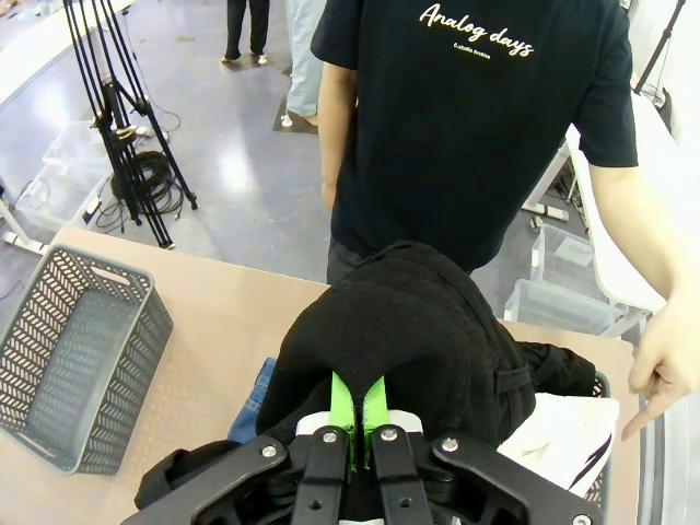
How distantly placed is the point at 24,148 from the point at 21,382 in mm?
2531

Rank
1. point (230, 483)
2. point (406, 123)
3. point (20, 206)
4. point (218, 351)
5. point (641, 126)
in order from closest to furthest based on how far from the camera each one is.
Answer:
1. point (230, 483)
2. point (406, 123)
3. point (218, 351)
4. point (641, 126)
5. point (20, 206)

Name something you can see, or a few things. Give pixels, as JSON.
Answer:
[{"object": "plain black soft garment", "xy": [417, 329]}]

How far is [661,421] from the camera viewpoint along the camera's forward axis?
1.327 meters

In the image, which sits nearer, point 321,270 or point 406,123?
point 406,123

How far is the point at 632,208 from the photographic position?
0.385 m

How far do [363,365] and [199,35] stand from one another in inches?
141.43

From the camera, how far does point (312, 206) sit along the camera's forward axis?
1.864 meters

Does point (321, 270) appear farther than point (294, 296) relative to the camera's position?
Yes

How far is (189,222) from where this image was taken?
5.809ft

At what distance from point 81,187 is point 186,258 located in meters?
1.699

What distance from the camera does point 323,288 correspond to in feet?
2.131

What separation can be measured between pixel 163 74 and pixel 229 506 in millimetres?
3098

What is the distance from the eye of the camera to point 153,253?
662 millimetres

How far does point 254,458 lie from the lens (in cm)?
8.0

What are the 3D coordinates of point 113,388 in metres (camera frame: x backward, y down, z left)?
(-0.427, 0.160, 0.302)

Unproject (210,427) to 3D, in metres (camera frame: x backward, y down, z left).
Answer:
(-0.512, 0.234, 0.198)

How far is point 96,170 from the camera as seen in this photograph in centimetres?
174.8
